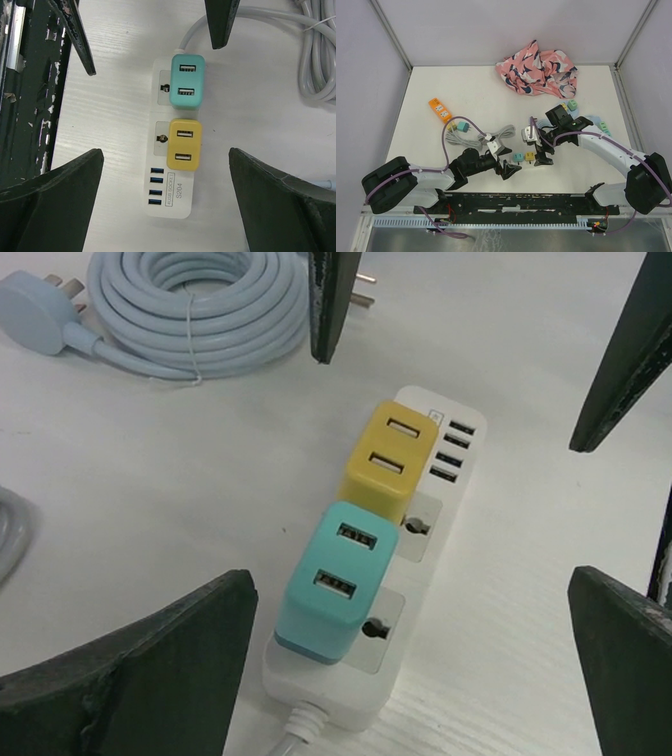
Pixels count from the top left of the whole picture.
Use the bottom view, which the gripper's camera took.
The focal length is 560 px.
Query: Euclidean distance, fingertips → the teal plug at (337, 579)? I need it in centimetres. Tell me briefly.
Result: About 3.0 cm from the teal plug at (337, 579).
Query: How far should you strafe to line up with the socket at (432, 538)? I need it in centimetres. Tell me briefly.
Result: Estimate: 0.7 cm right.
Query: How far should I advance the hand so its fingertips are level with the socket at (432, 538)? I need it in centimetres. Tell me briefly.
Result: About 6.0 cm.
